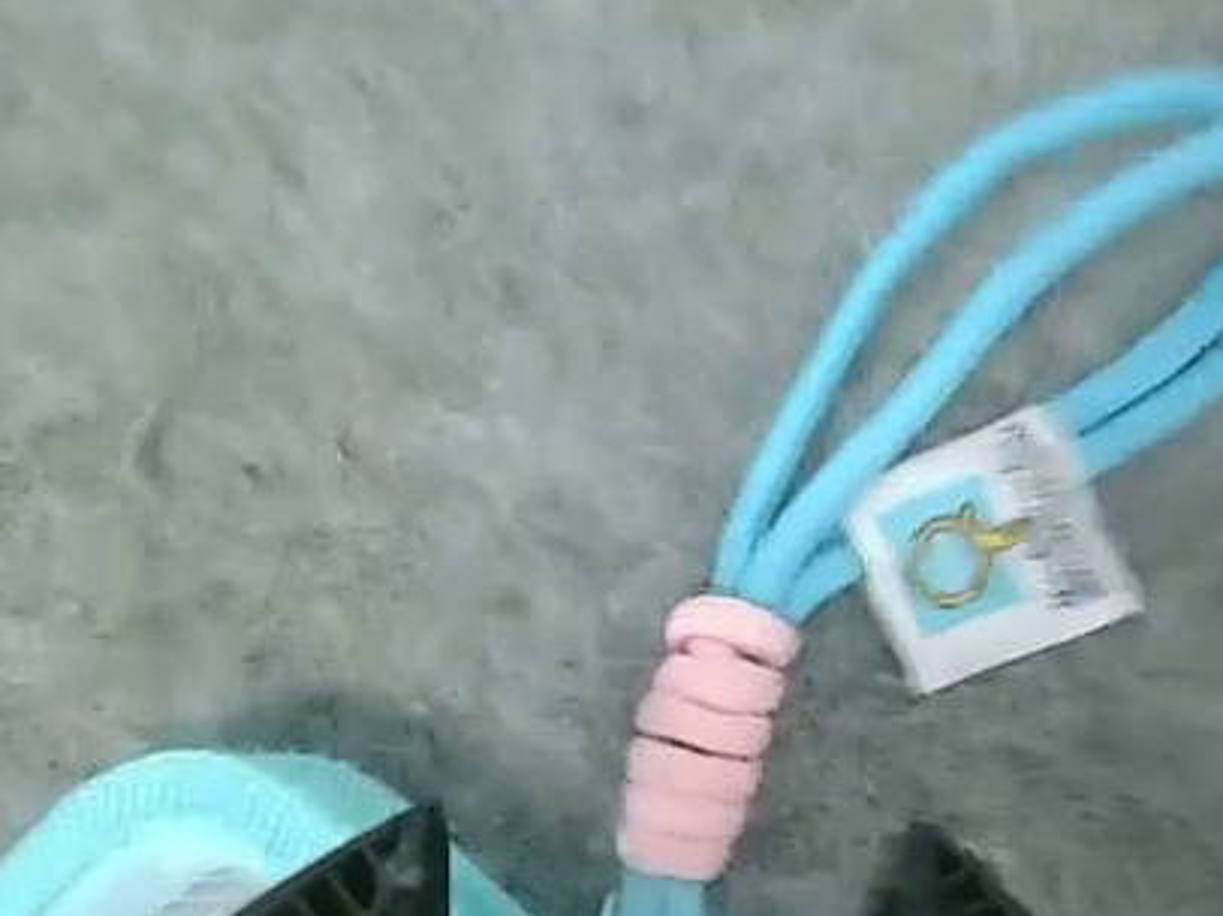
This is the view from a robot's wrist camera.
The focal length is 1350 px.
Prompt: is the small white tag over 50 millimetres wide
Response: no

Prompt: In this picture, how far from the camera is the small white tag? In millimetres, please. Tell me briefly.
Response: The depth is 169 millimetres.

